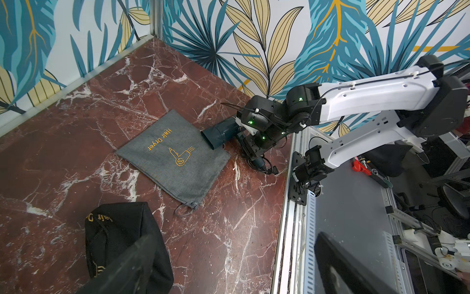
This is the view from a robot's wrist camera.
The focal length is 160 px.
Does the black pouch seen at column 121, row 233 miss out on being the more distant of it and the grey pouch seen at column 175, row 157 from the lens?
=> yes
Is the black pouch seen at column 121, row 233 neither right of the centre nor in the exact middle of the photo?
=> yes
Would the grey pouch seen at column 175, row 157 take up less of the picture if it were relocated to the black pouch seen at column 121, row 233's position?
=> no
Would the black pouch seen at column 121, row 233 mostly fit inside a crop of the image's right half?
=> no
